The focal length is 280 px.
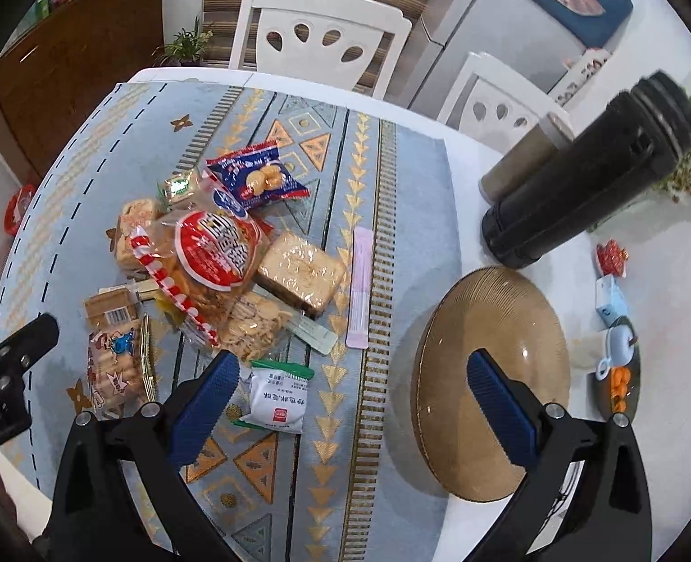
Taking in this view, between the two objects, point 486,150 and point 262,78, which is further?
point 486,150

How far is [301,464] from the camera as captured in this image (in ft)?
0.757

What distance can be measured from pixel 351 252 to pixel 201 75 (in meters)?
0.459

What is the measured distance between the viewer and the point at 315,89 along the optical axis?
41.6 cm

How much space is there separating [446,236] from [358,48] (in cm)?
47.8

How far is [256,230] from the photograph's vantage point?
8.79 inches

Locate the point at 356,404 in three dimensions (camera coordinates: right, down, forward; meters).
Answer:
(0.011, 0.127, 0.267)

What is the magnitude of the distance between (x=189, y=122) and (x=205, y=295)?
317mm

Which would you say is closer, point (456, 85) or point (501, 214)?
point (501, 214)

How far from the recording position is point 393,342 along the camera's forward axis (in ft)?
0.985

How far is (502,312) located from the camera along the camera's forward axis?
31.1 centimetres

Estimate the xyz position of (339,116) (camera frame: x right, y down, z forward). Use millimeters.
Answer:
(-11, -270, 401)

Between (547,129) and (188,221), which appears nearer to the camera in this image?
(188,221)

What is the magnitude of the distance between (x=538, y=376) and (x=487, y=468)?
0.513 ft

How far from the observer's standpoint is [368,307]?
11.96 inches

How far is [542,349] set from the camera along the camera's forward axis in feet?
1.016

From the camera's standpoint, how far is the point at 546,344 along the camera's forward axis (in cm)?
30.5

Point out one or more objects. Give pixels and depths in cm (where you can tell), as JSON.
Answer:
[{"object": "patterned tablecloth", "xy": [395, 188], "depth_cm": 37.5}, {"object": "brown glass plate", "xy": [455, 361]}]
